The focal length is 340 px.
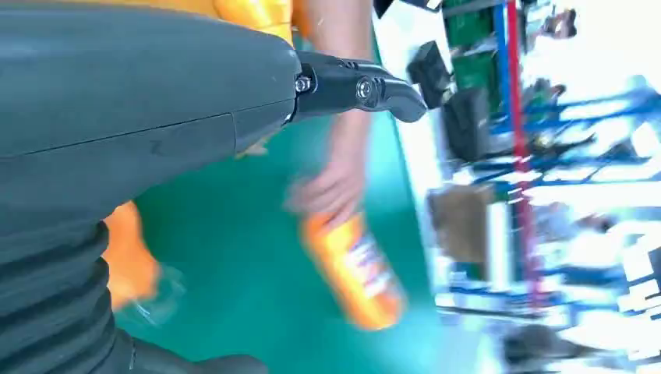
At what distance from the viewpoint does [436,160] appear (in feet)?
2.984

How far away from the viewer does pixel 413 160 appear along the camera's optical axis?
784mm

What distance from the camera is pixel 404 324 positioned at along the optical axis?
737 millimetres

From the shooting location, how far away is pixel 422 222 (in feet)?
2.776

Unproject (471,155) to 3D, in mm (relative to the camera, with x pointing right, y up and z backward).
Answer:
(388, 97, -955)

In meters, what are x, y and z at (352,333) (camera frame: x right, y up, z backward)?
(0.027, -0.246, -0.566)

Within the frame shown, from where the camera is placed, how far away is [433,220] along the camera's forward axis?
90.9 centimetres

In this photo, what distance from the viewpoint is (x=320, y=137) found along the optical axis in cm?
50.4

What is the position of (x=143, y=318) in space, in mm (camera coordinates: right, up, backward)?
(-167, -112, -286)

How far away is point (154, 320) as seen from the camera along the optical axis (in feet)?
0.964

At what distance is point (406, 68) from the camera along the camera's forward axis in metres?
0.790

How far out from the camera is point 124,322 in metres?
0.273
